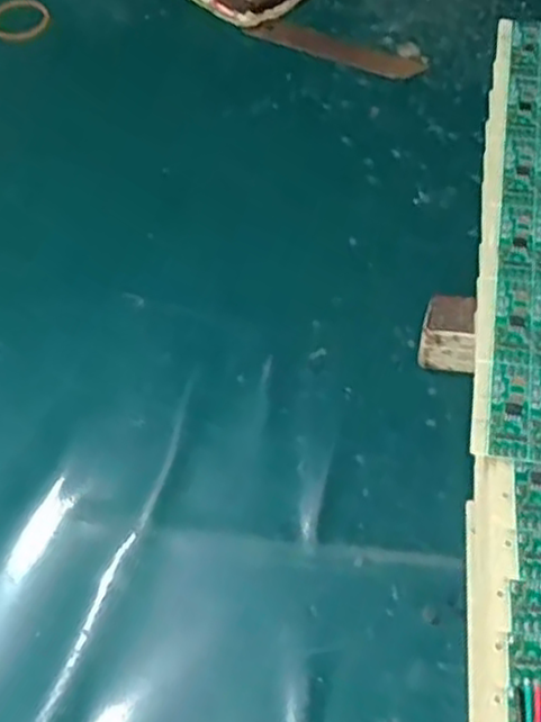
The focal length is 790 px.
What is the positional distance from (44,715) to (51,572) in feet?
0.146

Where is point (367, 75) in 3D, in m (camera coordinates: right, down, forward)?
(0.050, -0.147, 0.400)

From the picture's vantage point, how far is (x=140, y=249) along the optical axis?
13.86 inches

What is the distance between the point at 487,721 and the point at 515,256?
147 mm

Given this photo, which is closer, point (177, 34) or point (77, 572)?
point (77, 572)

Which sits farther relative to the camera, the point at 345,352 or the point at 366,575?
the point at 345,352

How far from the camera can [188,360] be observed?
0.317 meters

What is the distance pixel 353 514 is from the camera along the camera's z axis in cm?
27.8

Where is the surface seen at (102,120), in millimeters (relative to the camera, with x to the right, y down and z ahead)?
(-85, -122, 401)

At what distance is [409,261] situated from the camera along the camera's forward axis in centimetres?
33.8

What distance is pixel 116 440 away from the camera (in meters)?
0.299

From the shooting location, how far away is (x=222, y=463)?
0.292 metres

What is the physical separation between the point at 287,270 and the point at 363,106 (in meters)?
0.109

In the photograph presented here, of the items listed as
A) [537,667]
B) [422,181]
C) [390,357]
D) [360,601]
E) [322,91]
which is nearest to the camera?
[537,667]

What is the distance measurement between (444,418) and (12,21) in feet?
1.072

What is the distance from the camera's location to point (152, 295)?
33.5 centimetres

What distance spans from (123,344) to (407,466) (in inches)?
4.90

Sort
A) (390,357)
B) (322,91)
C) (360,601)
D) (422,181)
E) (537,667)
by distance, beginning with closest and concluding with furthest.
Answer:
(537,667)
(360,601)
(390,357)
(422,181)
(322,91)

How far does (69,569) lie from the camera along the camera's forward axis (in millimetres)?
274

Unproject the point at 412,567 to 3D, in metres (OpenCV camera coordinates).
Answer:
(0.048, 0.069, 0.265)

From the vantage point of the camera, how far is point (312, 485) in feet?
0.936

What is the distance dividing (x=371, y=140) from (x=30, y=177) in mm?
169

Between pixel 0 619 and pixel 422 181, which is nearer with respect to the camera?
pixel 0 619
